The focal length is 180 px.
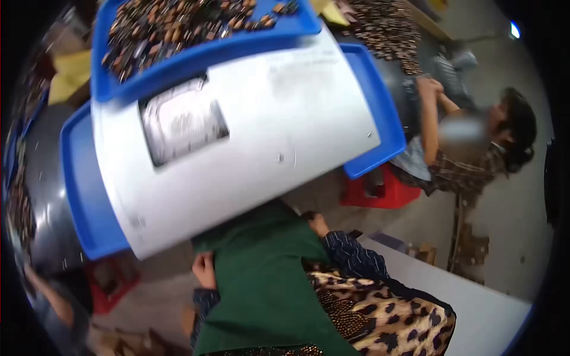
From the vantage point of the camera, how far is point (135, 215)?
158 mm

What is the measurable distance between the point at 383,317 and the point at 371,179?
1.663 metres

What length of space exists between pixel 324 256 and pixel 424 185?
0.567 m

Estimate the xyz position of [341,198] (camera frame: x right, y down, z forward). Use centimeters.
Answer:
(41.4, 10.5, 120.9)

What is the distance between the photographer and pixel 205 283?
35.7cm

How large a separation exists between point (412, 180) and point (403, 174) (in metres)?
0.047

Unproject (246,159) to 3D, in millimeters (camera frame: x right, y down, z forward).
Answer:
(-39, -26, 198)

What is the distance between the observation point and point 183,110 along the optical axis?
177 mm

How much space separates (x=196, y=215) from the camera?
0.182m

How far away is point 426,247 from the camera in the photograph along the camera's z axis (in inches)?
52.89

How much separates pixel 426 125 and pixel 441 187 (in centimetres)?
29.3

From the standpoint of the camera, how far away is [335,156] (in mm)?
229

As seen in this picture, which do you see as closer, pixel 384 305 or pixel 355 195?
pixel 384 305

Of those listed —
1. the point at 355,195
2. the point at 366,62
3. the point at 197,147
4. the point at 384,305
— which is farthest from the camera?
the point at 355,195

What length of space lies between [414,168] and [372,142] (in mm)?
536

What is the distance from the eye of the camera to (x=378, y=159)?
39.7 centimetres

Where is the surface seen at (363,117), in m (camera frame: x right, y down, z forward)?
(0.124, -0.099, 0.242)

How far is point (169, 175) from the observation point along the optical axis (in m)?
0.174

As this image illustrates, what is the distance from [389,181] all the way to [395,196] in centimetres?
9.5

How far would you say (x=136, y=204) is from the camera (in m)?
0.159

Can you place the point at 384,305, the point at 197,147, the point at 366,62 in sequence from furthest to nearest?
the point at 366,62, the point at 197,147, the point at 384,305

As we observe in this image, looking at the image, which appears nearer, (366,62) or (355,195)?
(366,62)
